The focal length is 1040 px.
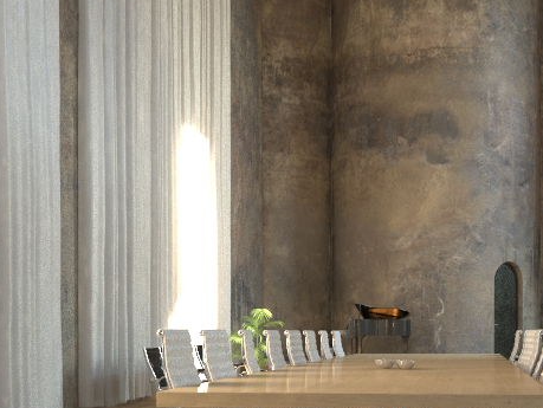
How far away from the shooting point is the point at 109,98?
45.3 feet

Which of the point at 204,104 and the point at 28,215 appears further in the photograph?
the point at 204,104

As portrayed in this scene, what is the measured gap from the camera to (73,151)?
42.6 ft

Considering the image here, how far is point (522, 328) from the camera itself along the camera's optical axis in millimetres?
23898

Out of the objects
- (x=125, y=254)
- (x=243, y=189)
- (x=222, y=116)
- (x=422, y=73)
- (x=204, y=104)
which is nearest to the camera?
(x=125, y=254)

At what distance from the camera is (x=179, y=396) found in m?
4.20

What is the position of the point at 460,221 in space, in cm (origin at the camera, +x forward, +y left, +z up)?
(2353, -427, -41)

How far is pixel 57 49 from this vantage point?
1228 cm

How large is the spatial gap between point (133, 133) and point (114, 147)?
86cm

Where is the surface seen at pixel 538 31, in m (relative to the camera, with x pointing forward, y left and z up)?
(25.39, -6.35, 4.04)

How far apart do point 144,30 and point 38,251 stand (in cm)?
515

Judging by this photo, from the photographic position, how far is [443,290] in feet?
76.6

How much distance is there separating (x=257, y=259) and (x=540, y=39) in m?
8.63

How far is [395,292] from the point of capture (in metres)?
23.7

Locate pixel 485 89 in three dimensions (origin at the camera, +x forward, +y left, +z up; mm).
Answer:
(24009, -4841, 2552)

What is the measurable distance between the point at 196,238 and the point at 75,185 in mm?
4897

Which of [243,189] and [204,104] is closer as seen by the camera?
[204,104]

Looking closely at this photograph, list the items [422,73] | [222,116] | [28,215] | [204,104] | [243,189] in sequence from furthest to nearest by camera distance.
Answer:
1. [422,73]
2. [243,189]
3. [222,116]
4. [204,104]
5. [28,215]

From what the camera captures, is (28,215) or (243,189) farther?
(243,189)

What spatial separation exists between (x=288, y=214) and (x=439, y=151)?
3.82 m

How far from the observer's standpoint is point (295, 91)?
2527cm

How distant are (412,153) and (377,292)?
325 centimetres

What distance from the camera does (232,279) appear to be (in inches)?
836
